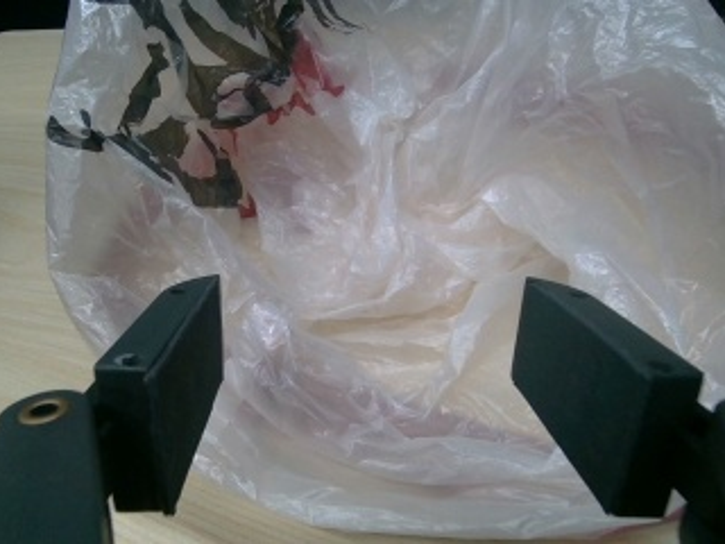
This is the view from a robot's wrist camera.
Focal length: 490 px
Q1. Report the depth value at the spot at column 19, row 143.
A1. 0.361 meters

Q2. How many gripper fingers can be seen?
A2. Two

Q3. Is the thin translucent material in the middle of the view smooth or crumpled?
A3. Crumpled

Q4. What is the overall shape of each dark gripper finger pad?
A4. Each pad is a block with flat faces and a slanted top edge.

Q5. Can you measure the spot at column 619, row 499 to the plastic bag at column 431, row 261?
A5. 0.149 meters

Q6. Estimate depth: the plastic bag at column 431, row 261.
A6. 0.218 meters

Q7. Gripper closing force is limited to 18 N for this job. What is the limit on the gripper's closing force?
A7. 18 N

